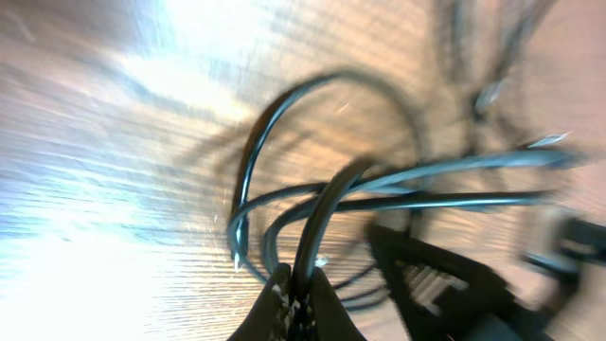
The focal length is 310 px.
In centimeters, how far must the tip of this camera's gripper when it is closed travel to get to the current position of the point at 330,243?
13.2

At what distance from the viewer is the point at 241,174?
0.162m

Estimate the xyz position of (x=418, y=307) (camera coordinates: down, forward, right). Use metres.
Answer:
(0.085, 0.192, 0.072)

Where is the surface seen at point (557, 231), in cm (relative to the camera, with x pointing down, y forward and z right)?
(3.6, 18.5, 15.4)

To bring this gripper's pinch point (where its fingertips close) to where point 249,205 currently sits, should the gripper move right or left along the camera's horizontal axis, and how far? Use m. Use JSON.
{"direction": "left", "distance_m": 0.029}

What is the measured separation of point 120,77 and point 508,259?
52.8 centimetres

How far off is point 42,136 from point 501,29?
0.283m

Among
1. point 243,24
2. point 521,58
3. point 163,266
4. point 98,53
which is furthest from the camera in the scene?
point 521,58

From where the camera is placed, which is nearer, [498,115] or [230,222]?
[230,222]

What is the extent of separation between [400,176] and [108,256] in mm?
187

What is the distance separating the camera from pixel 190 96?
13.3cm

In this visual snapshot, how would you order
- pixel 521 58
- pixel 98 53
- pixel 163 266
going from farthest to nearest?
pixel 521 58
pixel 163 266
pixel 98 53

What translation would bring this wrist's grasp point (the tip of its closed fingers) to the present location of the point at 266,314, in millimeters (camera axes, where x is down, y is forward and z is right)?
(-4, -32, -7)

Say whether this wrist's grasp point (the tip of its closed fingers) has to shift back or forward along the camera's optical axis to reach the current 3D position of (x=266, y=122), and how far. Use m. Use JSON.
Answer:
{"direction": "forward", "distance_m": 0.061}

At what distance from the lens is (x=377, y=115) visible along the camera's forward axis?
19.5cm

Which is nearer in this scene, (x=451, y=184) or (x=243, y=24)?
(x=243, y=24)

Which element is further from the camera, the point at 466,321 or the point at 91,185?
the point at 466,321

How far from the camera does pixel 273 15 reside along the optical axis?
0.137 metres

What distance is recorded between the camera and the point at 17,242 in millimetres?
122

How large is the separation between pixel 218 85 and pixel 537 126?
0.340 metres

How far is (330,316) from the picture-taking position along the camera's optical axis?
6.2cm

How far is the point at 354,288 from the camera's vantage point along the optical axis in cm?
26.5

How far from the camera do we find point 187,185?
149 mm

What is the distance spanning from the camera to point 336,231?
8.75 inches

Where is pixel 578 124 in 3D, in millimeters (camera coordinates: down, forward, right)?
(-59, 380, 342)

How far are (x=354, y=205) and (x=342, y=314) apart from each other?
5.65 inches

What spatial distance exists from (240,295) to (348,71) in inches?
6.03
